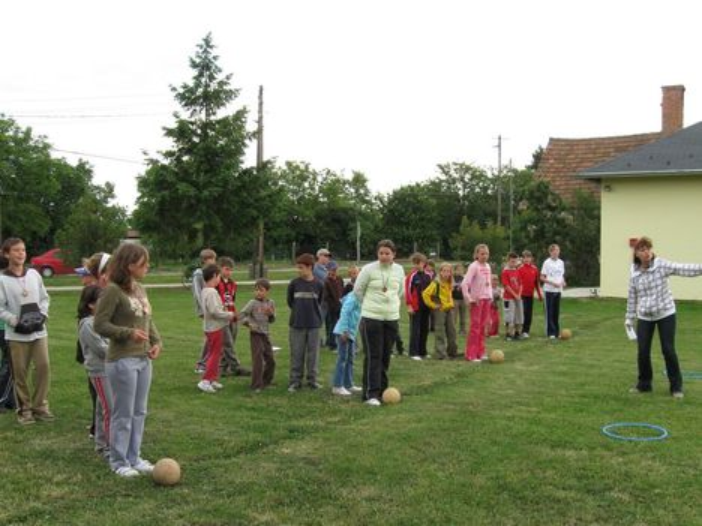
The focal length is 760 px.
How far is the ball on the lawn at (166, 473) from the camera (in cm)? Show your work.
Edges: (151, 472), (181, 472)
Actual size: about 22.1 cm
Apparent size = 181 - 151 = 30 px
Distance from the camera = focal length * actual size / apparent size = 760 * 22.1 / 30 = 559.9 cm
